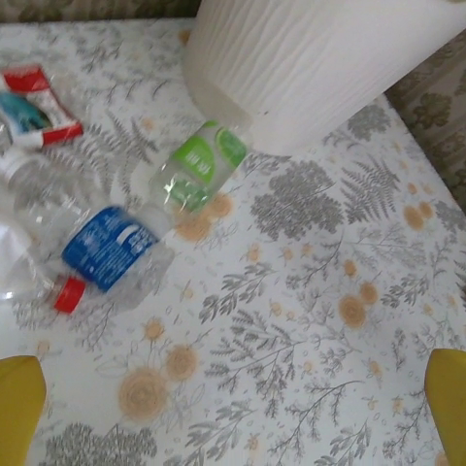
Which way must the small red-and-blue packet move to reach the blue-label bottle @ column 110, row 254, left or right? Return JSON. Answer: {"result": "right"}
Determine whether the green-label bottle @ column 197, row 180 must be displaced right or left in the image frame to align with the gripper. Return JSON. Answer: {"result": "right"}
Image-space vertical direction needed to move the blue-label bottle @ column 110, row 254 onto the green-label bottle @ column 197, row 180: up or down? Return JSON. Answer: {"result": "up"}
On screen, must the small red-and-blue packet move down or up to reach the green-label bottle @ column 197, row 180? Return JSON. Answer: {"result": "down"}
